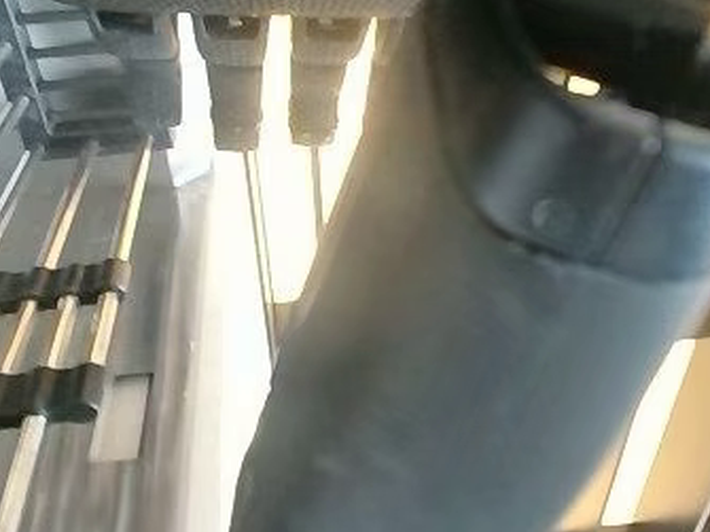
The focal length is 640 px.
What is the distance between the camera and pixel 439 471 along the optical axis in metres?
0.066

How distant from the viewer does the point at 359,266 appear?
6.0 cm

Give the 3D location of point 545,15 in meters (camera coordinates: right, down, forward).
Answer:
(0.017, -0.022, 0.057)

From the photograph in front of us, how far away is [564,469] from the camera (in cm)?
6.5

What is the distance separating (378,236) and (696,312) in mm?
27

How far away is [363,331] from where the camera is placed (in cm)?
6.1

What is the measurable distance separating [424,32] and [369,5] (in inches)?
1.27

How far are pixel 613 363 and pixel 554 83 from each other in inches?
0.95

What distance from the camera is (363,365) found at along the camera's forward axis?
0.205 ft

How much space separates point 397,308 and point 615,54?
0.100 feet

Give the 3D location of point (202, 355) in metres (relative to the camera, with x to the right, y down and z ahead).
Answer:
(-0.077, 0.044, 0.325)

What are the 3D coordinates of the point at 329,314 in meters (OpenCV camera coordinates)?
(-0.003, 0.005, 0.064)

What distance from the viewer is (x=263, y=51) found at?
0.126 m

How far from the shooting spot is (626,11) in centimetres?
5.6

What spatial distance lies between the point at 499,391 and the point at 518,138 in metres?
0.023

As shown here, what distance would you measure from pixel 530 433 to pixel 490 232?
0.021 meters

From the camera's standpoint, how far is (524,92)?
4.7 centimetres

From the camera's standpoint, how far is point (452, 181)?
51 millimetres
